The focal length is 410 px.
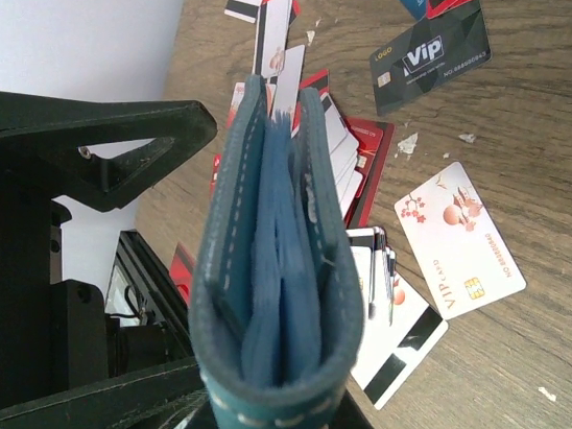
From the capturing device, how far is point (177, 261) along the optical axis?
1.835ft

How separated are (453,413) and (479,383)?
0.027 meters

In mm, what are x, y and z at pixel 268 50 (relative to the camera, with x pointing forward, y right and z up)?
(434, -19, 173)

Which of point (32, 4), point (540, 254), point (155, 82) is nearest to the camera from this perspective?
point (540, 254)

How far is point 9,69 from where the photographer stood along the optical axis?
58.6 centimetres

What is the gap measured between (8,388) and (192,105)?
10.3cm

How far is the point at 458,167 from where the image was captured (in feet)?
0.845

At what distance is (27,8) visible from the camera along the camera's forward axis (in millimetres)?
575

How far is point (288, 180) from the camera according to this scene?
0.065 m

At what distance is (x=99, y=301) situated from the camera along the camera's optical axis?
0.525 feet

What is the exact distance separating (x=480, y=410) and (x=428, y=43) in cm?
23.5

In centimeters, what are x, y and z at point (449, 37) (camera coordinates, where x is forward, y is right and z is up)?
(27.3, 10.7, 11.6)

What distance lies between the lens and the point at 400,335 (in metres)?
0.277

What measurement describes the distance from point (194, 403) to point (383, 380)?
207 millimetres

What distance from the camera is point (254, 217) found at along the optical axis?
0.060 meters

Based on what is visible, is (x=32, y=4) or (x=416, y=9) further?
(x=32, y=4)

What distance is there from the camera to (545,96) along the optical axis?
225 mm

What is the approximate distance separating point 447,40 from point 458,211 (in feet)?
0.374

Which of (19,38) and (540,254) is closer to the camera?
(540,254)

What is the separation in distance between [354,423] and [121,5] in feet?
2.427

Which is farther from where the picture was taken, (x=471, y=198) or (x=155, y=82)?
(x=155, y=82)

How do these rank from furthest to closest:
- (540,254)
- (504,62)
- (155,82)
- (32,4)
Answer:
(155,82) > (32,4) > (504,62) > (540,254)

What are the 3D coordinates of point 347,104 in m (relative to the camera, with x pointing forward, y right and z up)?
(0.338, 0.050, 0.090)
